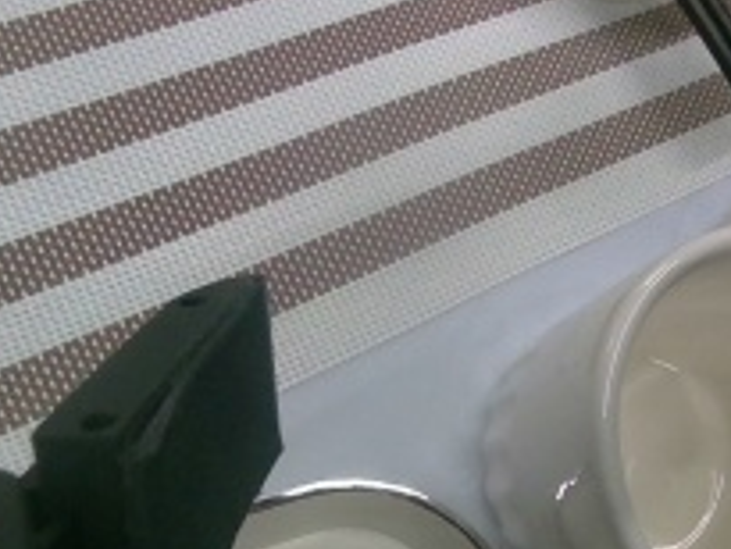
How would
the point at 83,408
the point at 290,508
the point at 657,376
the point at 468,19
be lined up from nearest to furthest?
the point at 83,408, the point at 290,508, the point at 657,376, the point at 468,19

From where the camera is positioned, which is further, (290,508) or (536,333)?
(536,333)

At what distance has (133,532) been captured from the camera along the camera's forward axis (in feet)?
0.223

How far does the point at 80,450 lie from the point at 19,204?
10.9 cm

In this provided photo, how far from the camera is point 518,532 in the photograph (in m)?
0.142

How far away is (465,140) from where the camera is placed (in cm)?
17.8

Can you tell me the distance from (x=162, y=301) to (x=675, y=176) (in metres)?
0.122

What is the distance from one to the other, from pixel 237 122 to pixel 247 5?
29 mm

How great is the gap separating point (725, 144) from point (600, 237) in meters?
0.046

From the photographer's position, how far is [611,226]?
177 mm

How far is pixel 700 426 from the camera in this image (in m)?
0.162

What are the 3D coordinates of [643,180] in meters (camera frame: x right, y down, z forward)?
(0.068, -0.023, 0.181)

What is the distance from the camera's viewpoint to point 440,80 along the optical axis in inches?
7.12

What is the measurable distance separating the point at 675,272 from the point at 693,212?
0.089 m

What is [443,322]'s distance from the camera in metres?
0.167

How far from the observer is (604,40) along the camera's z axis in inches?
7.47

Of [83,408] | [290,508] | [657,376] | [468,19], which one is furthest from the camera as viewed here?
[468,19]

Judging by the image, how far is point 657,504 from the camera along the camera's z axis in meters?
0.159

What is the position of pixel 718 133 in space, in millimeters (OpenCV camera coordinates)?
(91, -36, 188)

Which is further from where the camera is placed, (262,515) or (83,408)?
(262,515)

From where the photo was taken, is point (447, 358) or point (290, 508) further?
point (447, 358)

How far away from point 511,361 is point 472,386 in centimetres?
1.1

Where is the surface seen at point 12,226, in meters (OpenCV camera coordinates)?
(-0.068, -0.009, 0.162)
